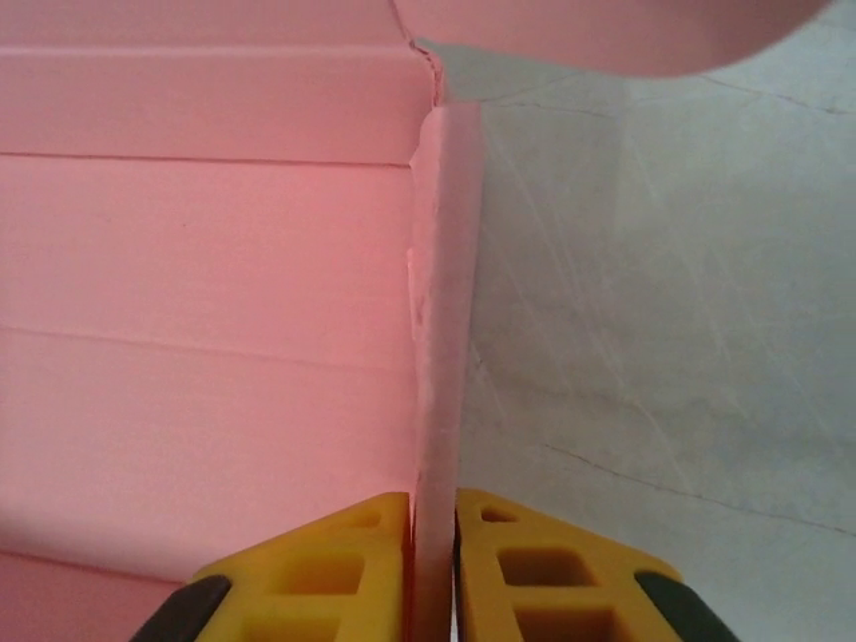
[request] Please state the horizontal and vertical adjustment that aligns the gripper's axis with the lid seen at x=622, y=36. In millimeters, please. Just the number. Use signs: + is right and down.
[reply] [36, -77]
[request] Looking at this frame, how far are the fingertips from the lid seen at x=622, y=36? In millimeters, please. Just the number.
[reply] 96
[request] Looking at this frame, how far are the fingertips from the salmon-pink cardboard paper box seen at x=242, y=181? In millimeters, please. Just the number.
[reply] 80
